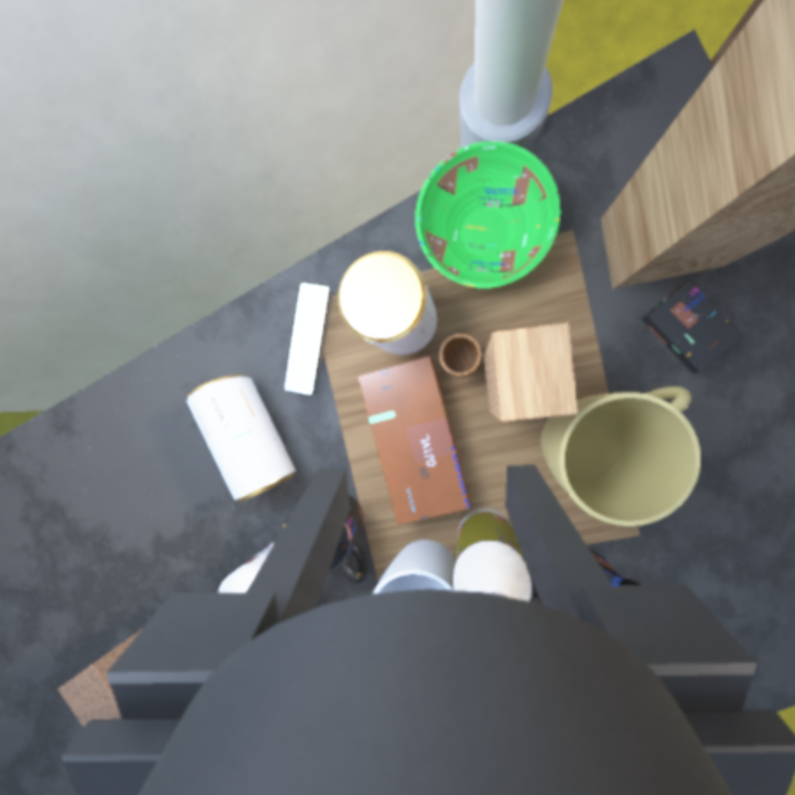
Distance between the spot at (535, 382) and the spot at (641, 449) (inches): 7
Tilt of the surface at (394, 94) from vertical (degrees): 0
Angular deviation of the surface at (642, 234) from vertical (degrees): 0
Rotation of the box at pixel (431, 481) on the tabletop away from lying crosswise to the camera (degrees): 75
